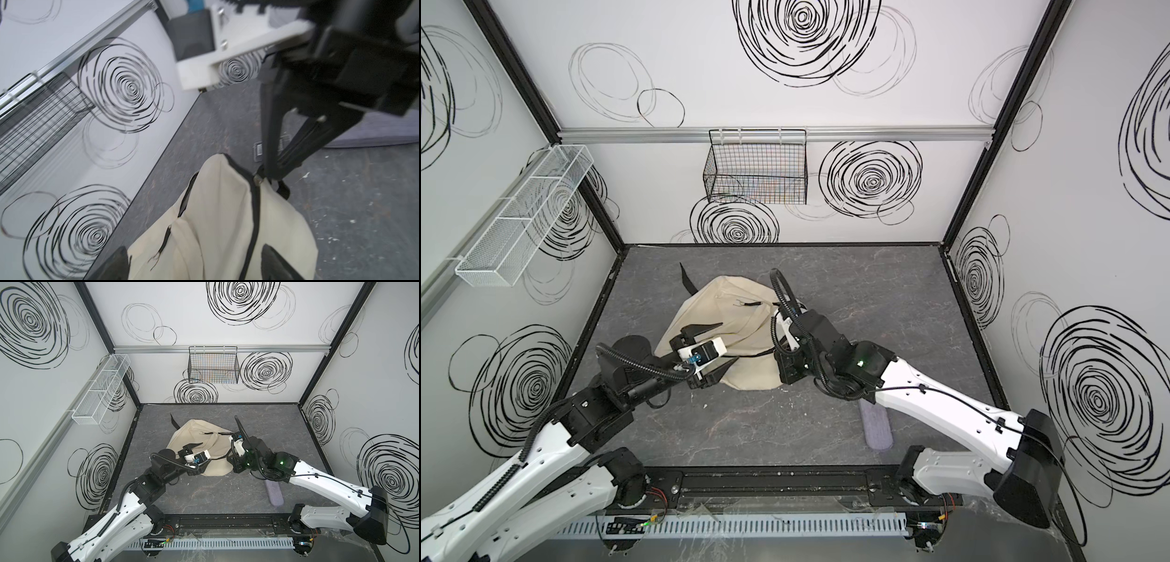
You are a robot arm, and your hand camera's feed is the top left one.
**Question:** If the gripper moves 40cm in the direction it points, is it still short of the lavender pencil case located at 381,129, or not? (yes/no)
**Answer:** no

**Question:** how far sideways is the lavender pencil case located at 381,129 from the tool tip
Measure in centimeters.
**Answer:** 32.0 right

